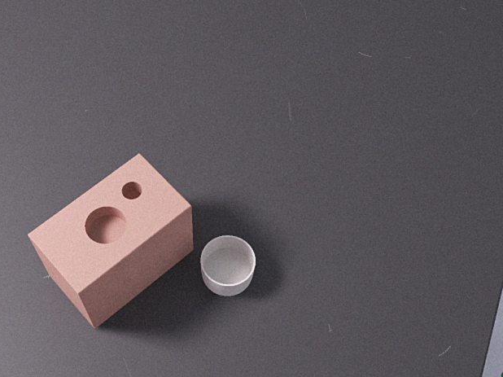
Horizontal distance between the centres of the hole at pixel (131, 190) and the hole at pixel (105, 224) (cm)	3
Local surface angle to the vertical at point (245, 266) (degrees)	89
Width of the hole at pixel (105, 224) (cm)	3
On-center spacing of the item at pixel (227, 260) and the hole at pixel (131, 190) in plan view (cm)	7
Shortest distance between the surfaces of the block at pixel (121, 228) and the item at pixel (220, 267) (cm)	1
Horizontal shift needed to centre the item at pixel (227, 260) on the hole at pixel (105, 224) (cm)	8
